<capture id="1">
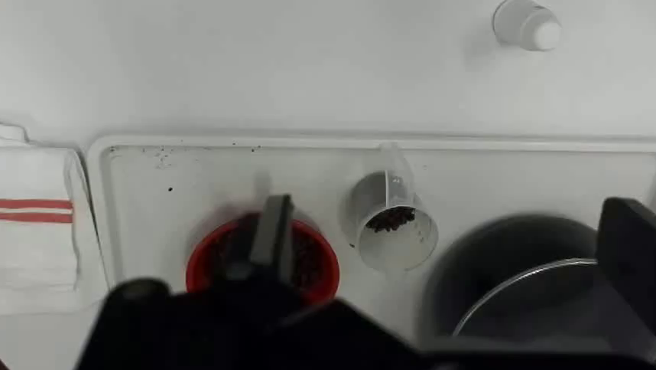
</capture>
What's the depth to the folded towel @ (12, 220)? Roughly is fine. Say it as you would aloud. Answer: twenty-two inches
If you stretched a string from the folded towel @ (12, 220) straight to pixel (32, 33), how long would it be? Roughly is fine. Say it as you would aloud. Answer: seven inches
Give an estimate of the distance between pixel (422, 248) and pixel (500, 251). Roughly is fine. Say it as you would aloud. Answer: four inches
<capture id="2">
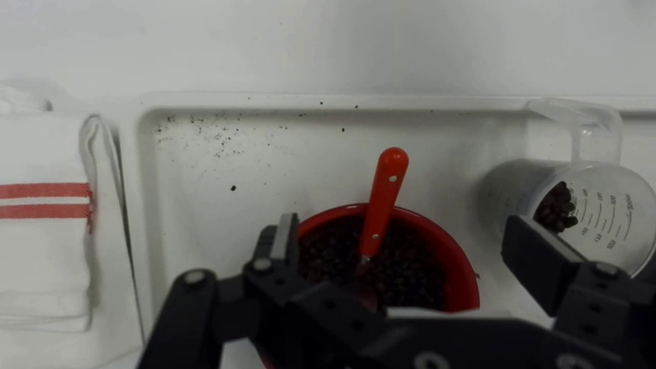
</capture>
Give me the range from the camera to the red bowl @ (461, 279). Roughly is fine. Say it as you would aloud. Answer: ten inches
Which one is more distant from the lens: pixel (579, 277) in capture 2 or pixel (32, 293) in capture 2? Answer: pixel (32, 293) in capture 2
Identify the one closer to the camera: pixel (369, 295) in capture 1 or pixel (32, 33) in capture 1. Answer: pixel (32, 33) in capture 1
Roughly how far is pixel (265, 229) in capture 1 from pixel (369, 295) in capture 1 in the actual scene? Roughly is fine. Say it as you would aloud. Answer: twenty-three inches
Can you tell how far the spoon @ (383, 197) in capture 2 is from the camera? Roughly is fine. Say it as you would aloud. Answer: nine inches
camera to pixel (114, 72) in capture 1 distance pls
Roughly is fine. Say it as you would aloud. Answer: twenty-one inches
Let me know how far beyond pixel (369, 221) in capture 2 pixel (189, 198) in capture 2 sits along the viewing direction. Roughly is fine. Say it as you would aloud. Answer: two inches
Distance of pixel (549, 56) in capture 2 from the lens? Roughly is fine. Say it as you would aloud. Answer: twelve inches
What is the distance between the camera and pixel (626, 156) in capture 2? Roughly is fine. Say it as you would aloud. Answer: twelve inches
